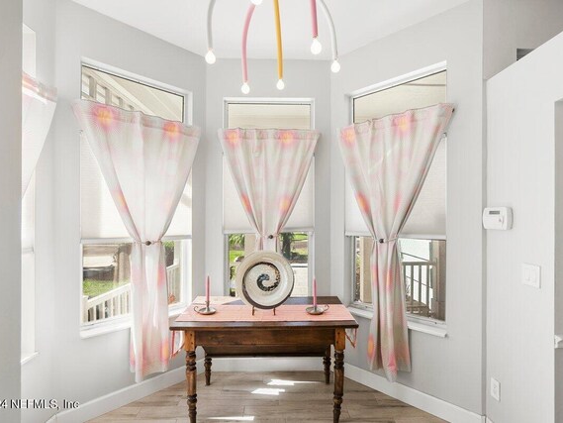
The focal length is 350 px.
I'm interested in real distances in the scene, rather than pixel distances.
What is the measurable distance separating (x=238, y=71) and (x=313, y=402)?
2.94m

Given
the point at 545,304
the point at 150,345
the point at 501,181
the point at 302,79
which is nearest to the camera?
the point at 545,304

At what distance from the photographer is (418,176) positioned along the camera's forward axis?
263 centimetres

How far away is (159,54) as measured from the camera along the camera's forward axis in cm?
300

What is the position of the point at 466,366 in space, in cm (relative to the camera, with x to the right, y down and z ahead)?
(130, 108, 242)

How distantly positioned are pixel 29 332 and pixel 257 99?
253cm

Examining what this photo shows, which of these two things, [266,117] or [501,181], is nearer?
[501,181]

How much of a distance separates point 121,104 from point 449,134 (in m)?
2.57

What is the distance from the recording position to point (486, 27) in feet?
7.68

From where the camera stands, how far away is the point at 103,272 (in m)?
2.76

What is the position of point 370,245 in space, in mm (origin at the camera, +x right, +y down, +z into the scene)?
(809, 306, 3146)

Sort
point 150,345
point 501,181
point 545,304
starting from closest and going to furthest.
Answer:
point 545,304
point 501,181
point 150,345

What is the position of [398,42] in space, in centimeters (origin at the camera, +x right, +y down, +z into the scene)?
(96, -138, 283)

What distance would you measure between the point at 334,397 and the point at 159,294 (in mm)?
1524

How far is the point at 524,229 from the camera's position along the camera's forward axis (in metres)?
1.98

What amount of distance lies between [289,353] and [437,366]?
1116 millimetres

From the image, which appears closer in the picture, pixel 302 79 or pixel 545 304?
pixel 545 304

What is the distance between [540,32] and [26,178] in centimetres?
341

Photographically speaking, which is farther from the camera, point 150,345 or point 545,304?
point 150,345

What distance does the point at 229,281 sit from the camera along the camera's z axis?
11.0 ft

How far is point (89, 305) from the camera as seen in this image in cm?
266

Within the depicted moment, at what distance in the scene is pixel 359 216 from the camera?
3.14 m

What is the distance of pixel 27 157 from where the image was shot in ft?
6.84
